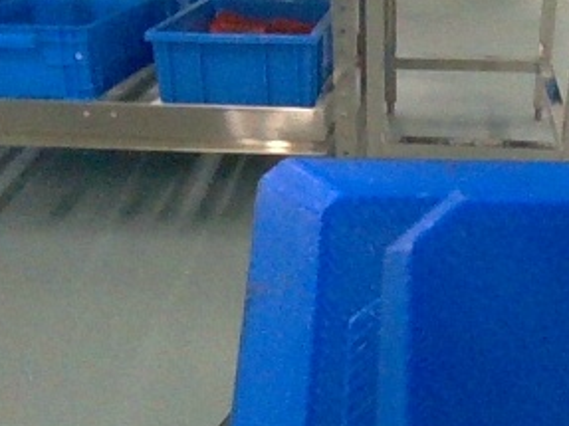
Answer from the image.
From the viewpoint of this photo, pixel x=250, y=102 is one hundred seventy-two centimetres away.
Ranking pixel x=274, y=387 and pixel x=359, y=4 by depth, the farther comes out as pixel x=359, y=4.
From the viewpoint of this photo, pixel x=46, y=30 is one hundred seventy-six centimetres away.
